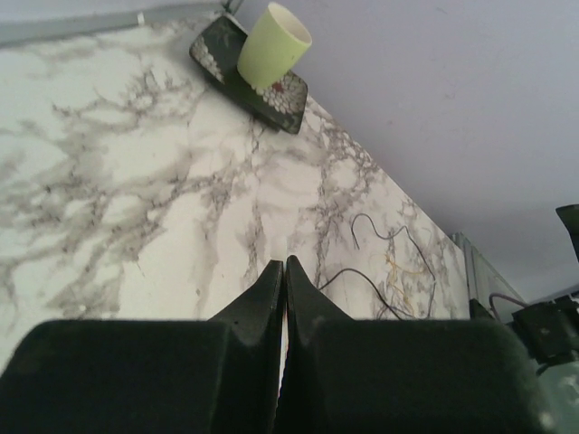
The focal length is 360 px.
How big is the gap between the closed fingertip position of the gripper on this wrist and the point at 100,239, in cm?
20.1

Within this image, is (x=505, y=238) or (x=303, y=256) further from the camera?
(x=505, y=238)

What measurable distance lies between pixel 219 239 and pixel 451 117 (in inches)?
23.28

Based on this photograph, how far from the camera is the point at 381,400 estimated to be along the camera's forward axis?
0.029 meters

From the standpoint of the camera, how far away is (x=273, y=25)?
486 mm

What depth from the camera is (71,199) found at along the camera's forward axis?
0.289 m

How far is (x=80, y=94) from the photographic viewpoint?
1.145 feet

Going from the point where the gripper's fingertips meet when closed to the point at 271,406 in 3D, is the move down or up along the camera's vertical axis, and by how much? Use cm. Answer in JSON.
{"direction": "down", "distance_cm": 1.9}

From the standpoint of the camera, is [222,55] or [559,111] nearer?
[222,55]

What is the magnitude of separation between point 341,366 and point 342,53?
790 millimetres

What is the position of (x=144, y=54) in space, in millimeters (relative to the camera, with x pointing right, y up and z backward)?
(-184, 208, -446)

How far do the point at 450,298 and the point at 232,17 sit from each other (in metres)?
0.697

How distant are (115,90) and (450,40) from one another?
1.952ft

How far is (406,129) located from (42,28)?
2.147ft

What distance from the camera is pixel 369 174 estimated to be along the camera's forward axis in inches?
27.22

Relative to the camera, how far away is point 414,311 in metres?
0.530

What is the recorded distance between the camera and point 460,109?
28.13 inches

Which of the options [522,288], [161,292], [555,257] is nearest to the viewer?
[161,292]

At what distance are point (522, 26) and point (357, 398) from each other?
2.586 feet

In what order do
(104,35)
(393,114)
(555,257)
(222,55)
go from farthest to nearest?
1. (555,257)
2. (393,114)
3. (222,55)
4. (104,35)

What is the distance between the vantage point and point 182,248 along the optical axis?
33.2 cm

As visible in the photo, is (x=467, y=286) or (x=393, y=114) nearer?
(x=467, y=286)

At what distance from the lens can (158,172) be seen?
361 millimetres

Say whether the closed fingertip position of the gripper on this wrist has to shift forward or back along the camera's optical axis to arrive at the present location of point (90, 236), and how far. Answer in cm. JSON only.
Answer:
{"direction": "forward", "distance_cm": 13.3}

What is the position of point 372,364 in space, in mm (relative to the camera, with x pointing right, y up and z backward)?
(7, -13, -31)

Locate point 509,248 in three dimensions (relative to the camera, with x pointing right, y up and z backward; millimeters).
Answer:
(528, -72, -840)

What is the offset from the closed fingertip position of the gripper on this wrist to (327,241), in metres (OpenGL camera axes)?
(0.059, -0.014, -0.334)
